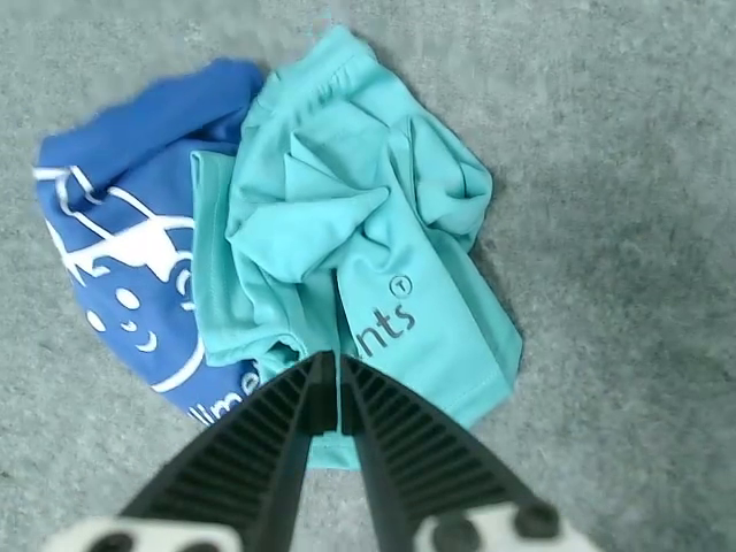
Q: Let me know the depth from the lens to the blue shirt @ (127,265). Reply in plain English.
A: The blue shirt @ (127,265) sits 248 millimetres from the camera.
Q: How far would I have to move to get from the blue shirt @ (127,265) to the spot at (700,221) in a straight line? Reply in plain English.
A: The spot at (700,221) lies at a distance from the blue shirt @ (127,265) of about 288 millimetres.
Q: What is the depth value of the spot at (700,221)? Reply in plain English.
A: Seen from the camera, the spot at (700,221) lies at a depth of 269 millimetres.
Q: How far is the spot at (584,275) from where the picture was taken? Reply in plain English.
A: The spot at (584,275) lies at roughly 274 millimetres from the camera.
